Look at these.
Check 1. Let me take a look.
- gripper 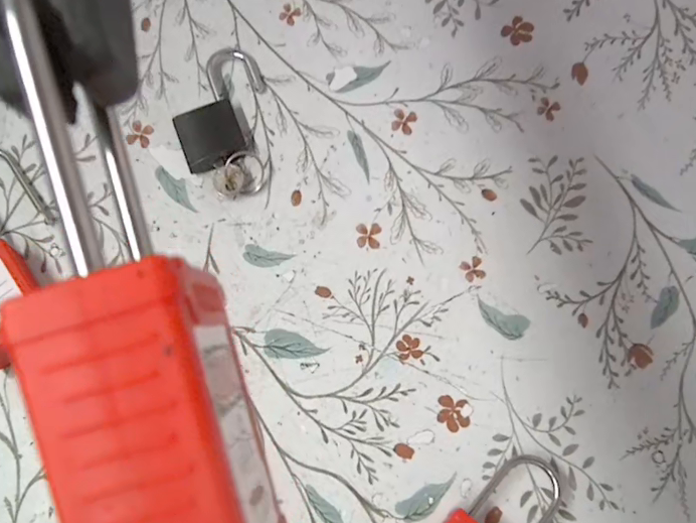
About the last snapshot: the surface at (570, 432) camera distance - 31.6 cm
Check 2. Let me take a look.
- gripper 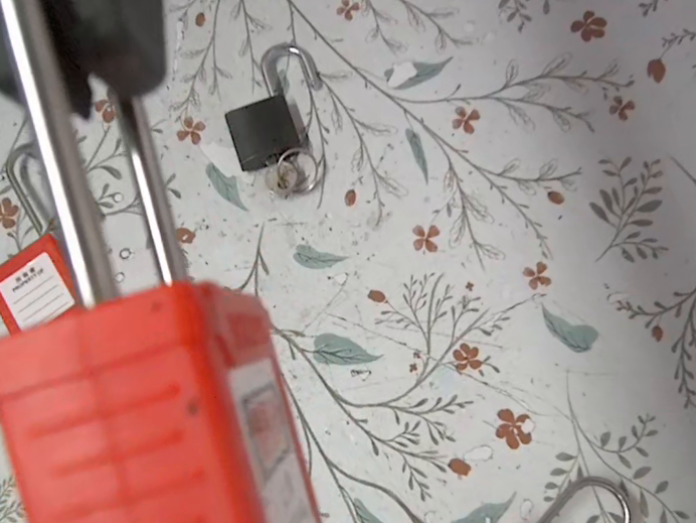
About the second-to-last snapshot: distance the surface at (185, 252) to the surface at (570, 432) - 20.5 cm
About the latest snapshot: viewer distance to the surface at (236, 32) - 37.7 cm
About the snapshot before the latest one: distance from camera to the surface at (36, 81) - 8.2 cm
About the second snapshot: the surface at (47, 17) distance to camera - 6.8 cm
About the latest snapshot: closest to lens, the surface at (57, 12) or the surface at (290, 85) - the surface at (57, 12)
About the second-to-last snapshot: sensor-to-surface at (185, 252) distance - 34.4 cm
